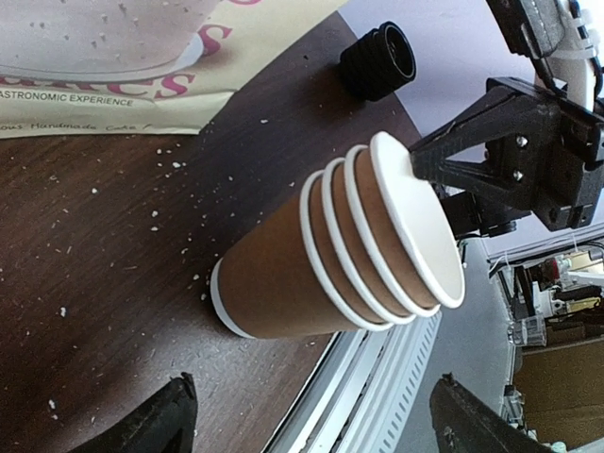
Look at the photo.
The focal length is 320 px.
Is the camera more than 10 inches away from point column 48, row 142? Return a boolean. False
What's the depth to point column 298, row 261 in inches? Approximately 5.4 inches.
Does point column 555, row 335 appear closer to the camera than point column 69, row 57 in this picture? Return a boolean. False
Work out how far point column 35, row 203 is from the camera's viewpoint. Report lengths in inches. Somewhere near 5.1 inches.
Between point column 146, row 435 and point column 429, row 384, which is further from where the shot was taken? I'd go with point column 429, row 384.
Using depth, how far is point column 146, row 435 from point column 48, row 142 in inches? Close to 6.9 inches.
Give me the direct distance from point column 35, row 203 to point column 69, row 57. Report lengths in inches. roughly 3.5 inches
